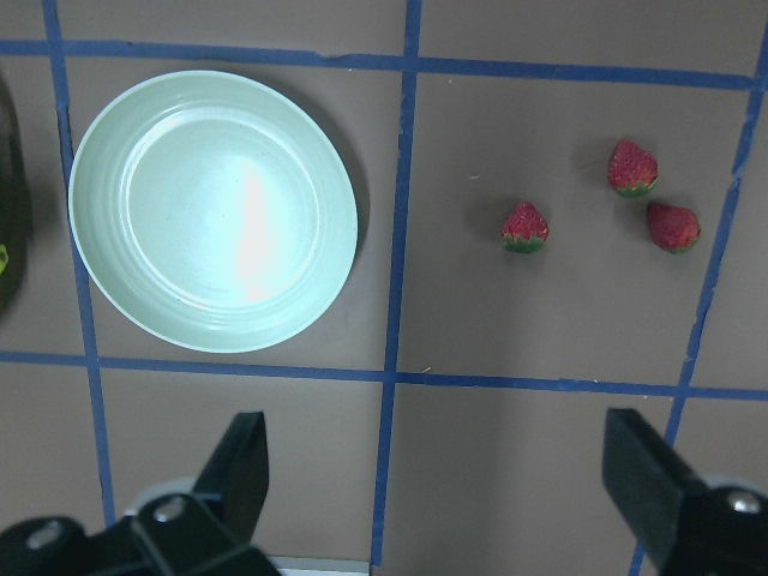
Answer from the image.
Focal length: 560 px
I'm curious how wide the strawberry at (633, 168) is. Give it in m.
About 0.032 m, judging by the image.
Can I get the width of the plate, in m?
Just about 0.197 m.
